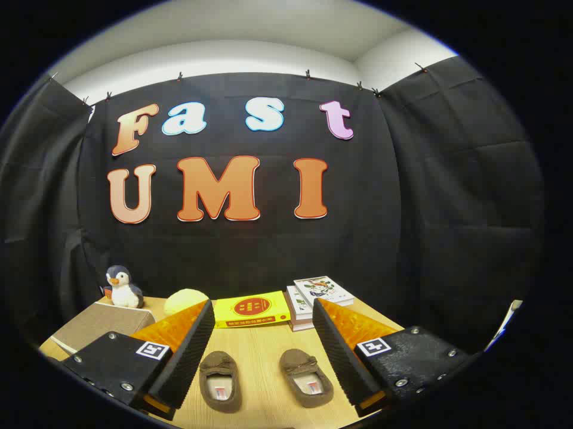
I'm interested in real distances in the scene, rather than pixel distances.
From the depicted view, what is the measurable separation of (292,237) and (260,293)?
34.3 cm

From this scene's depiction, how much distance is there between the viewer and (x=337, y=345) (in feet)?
0.265

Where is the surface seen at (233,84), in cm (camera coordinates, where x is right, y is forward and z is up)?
(-26.0, 81.6, 82.4)

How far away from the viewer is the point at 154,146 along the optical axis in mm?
744

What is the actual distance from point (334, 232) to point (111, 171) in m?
1.220

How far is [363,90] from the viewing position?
992 millimetres

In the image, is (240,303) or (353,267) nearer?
(240,303)

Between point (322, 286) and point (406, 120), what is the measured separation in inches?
45.45

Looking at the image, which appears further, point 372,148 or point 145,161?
point 372,148

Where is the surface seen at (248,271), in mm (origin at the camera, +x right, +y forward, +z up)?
(-169, 848, -299)

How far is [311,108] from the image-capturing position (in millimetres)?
905

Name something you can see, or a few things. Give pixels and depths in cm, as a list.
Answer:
- bench (258, 345): 44.6 cm
- plush penguin (123, 287): 48.7 cm

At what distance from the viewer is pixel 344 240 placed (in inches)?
37.92

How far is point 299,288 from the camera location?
707mm

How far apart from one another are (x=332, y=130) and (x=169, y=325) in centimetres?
107.8

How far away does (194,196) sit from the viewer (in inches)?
31.20

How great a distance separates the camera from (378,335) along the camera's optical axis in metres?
0.080

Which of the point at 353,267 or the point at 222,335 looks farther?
the point at 353,267
